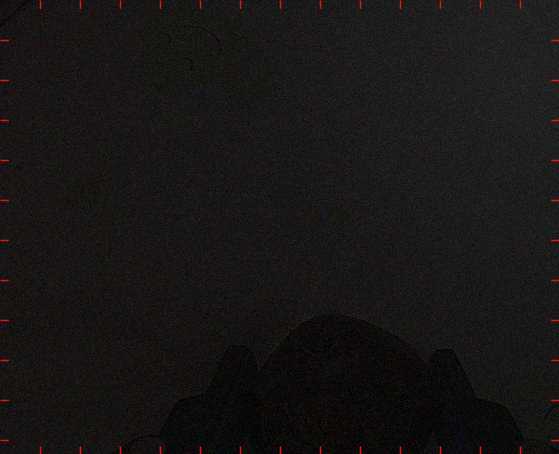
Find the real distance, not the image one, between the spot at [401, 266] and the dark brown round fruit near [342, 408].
5.3 cm
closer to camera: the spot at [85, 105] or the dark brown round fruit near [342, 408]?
the dark brown round fruit near [342, 408]
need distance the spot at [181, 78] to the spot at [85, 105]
3.6 cm
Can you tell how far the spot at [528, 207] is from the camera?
14.4 cm
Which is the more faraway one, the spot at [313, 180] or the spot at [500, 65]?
the spot at [500, 65]
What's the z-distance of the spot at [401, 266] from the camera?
13.3 cm
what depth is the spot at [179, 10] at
17.8 cm
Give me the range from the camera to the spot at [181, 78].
16.1 cm
